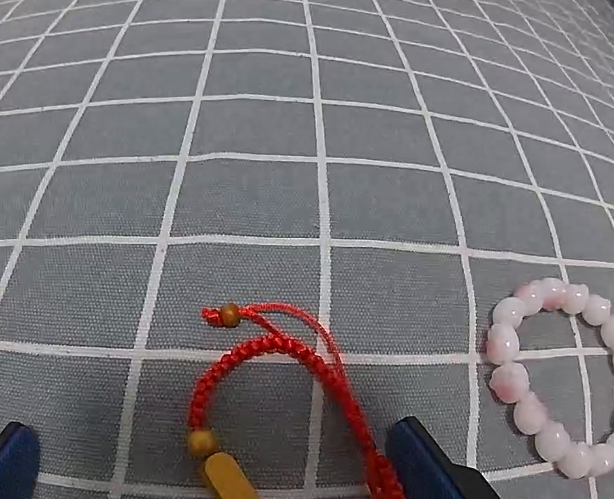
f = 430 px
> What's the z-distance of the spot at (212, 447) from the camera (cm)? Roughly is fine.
9 cm
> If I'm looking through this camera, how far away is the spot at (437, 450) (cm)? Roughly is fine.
9 cm
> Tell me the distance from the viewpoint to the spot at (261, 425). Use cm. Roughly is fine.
10 cm
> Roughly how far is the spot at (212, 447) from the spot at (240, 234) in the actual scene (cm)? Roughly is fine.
7 cm
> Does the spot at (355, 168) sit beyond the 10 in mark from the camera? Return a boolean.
false
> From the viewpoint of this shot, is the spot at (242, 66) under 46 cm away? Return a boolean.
true
